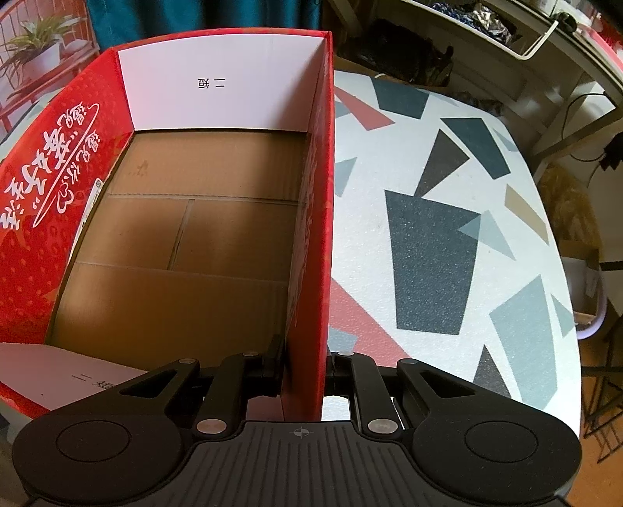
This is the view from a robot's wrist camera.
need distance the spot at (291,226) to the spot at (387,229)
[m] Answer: It comes to 0.09 m.
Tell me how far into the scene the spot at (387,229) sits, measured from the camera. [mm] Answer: 250 mm from the camera.
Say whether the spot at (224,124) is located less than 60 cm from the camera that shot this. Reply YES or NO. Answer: YES
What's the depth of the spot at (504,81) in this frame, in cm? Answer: Looks like 61 cm.
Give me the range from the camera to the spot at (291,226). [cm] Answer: 23 cm or so.
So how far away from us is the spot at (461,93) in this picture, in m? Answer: The depth is 0.68 m.
